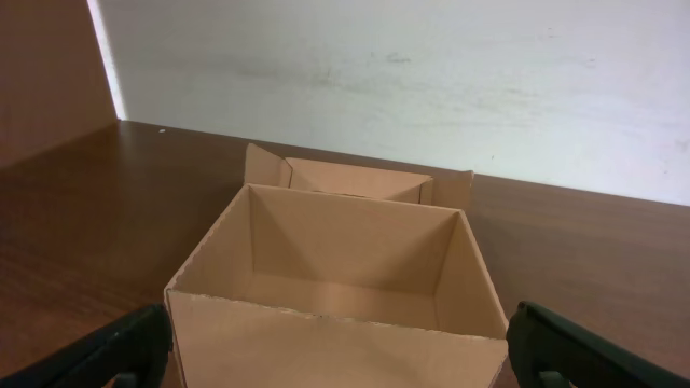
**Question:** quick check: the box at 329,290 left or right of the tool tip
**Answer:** left

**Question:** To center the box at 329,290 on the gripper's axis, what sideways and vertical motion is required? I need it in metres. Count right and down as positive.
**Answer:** -0.017, 0.162

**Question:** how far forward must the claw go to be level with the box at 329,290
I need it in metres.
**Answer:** 0.195

